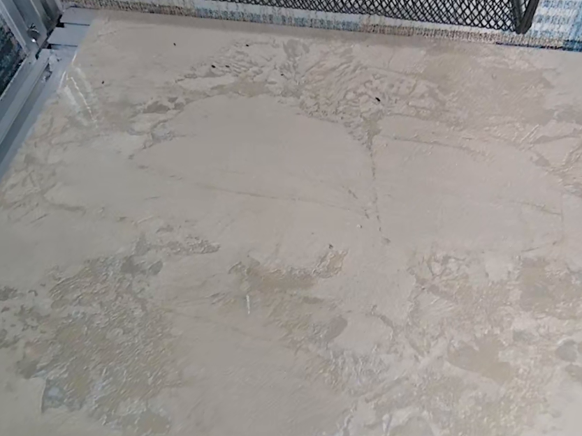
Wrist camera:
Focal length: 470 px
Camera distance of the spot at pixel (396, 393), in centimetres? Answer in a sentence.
Relative to the camera, the spot at pixel (396, 393) sits at a depth of 25.3 cm.
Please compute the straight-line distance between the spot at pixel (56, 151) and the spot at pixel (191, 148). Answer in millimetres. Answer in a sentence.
The distance of the spot at pixel (56, 151) from the spot at pixel (191, 148) is about 95 mm.
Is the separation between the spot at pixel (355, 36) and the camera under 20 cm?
no
